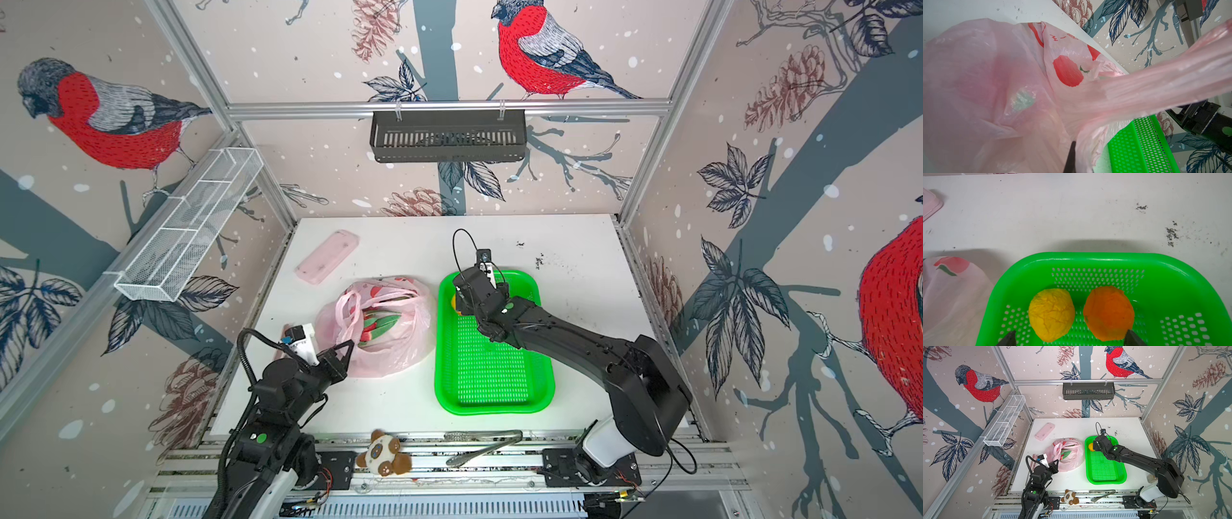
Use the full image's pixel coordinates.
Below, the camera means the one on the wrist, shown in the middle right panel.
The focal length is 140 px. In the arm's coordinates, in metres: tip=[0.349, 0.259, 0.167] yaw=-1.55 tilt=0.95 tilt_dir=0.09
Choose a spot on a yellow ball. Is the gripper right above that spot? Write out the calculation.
Yellow ball: at (1051, 315)
Going straight down, the gripper lands at: (1079, 336)
Gap right in the picture ≈ -0.033 m
Gap up in the picture ≈ 0.025 m
Picture right, in the arm's axes = (cos(yaw), sin(yaw)) = (cos(-1.55), sin(-1.55)) = (0.021, -1.000)
Picture up, in the arm's axes = (-sin(yaw), cos(yaw)) = (1.000, 0.021)
Move = gap right × picture right + gap up × picture up = -0.033 × (0.021, -1.000) + 0.025 × (1.000, 0.021) = (0.024, 0.034) m
Target = tip + move = (0.349, 0.259) + (0.024, 0.034) = (0.373, 0.293) m
Distance to move = √(0.024² + 0.034²) = 0.042 m
Lined up (within 0.02 m)? 0.042 ≥ 0.02, so no
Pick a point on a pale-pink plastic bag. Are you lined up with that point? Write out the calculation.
Pale-pink plastic bag: at (928, 319)
Going straight down, the gripper lands at: (1079, 336)
Gap right in the picture ≈ -0.156 m
Gap up in the picture ≈ 0.018 m
Picture right, in the arm's axes = (cos(yaw), sin(yaw)) = (cos(-1.55), sin(-1.55)) = (0.021, -1.000)
Picture up, in the arm's axes = (-sin(yaw), cos(yaw)) = (1.000, 0.021)
Move = gap right × picture right + gap up × picture up = -0.156 × (0.021, -1.000) + 0.018 × (1.000, 0.021) = (0.015, 0.156) m
Target = tip + move = (0.349, 0.259) + (0.015, 0.156) = (0.364, 0.415) m
Distance to move = √(0.015² + 0.156²) = 0.157 m
Lined up (within 0.02 m)? 0.157 ≥ 0.02, so no
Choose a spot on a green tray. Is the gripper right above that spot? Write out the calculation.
Green tray: at (1183, 298)
Going straight down, the gripper lands at: (1079, 336)
Gap right in the picture ≈ 0.137 m
Gap up in the picture ≈ 0.040 m
Picture right, in the arm's axes = (cos(yaw), sin(yaw)) = (cos(-1.55), sin(-1.55)) = (0.021, -1.000)
Picture up, in the arm's axes = (-sin(yaw), cos(yaw)) = (1.000, 0.021)
Move = gap right × picture right + gap up × picture up = 0.137 × (0.021, -1.000) + 0.040 × (1.000, 0.021) = (0.043, -0.136) m
Target = tip + move = (0.349, 0.259) + (0.043, -0.136) = (0.392, 0.123) m
Distance to move = √(0.043² + (-0.136)²) = 0.143 m
Lined up (within 0.02 m)? 0.143 ≥ 0.02, so no
